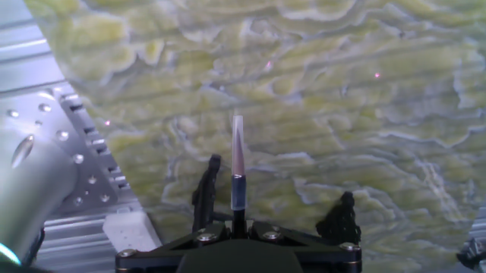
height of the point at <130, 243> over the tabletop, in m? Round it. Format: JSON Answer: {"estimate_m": 0.03}
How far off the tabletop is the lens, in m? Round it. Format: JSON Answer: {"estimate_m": 0.39}
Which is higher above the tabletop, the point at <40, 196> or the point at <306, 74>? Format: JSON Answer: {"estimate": "point at <40, 196>"}
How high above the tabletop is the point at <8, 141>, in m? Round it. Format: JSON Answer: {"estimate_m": 0.03}
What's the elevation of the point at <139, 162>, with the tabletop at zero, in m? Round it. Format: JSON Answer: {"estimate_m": 0.00}
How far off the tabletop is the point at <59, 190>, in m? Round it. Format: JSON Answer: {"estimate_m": 0.04}
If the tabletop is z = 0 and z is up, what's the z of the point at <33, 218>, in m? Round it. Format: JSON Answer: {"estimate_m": 0.10}
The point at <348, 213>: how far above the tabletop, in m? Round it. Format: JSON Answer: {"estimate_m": 0.03}
